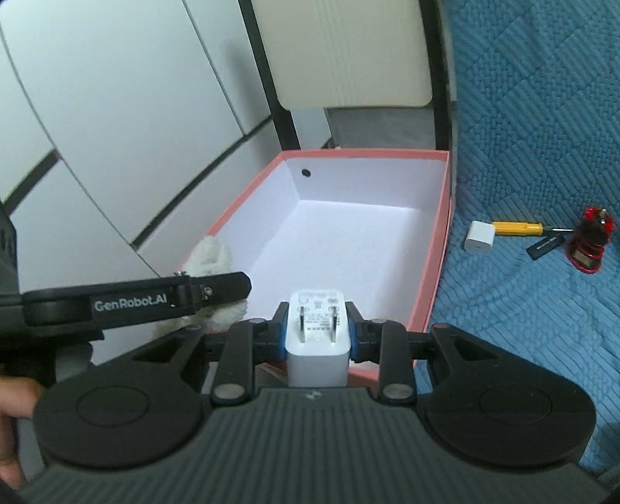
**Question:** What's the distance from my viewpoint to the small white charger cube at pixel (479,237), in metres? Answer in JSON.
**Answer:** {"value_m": 0.367}

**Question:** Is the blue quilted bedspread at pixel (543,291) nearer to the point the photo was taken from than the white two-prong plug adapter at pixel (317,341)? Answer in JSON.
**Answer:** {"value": false}

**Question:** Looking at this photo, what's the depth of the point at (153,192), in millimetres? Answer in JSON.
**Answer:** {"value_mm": 472}

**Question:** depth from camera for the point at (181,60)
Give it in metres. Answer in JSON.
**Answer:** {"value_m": 0.436}

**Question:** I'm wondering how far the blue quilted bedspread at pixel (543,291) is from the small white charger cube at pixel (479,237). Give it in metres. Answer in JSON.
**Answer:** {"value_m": 0.125}

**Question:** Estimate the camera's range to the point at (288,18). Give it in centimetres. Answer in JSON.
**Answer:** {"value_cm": 37.5}

